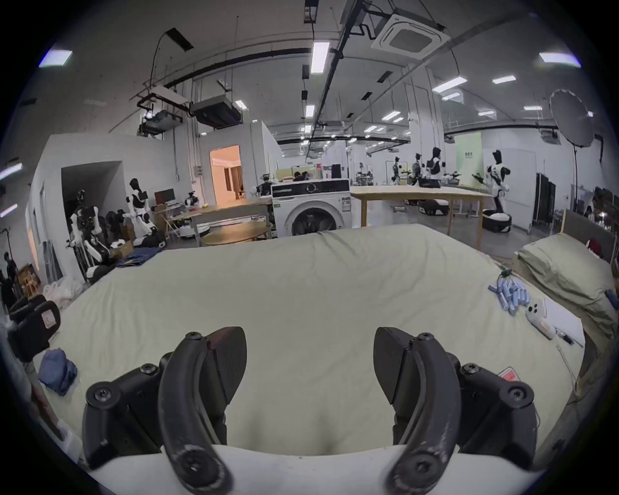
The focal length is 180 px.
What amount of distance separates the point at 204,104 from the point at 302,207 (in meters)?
4.999

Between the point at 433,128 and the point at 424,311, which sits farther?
the point at 433,128

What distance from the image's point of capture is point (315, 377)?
250 mm

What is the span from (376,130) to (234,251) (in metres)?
8.564

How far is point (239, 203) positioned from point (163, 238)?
9.028ft

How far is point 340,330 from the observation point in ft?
1.129

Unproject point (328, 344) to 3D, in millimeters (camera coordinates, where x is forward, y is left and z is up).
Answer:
(316, -35, -184)

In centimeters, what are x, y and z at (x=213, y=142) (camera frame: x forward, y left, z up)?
(511.5, 331.5, 363.6)

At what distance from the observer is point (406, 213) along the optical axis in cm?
386.6

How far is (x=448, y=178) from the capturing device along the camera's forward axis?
314.4 cm

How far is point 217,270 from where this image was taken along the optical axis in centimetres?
65.2

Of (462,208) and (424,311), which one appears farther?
(462,208)

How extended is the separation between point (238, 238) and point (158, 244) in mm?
2628

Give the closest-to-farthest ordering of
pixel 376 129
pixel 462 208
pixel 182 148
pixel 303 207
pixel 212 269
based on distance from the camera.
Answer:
1. pixel 212 269
2. pixel 303 207
3. pixel 462 208
4. pixel 182 148
5. pixel 376 129

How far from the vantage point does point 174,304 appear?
1.463 ft

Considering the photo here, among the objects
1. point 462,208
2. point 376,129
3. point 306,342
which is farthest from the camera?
point 376,129

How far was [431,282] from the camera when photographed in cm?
44.6

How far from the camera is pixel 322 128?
713.7 cm

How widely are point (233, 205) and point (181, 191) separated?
5.150m

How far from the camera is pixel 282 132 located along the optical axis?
7.480 meters

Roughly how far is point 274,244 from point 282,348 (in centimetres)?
62.7

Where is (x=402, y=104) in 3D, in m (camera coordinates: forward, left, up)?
(5.490, -3.929, 6.016)

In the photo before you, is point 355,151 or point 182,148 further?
point 355,151
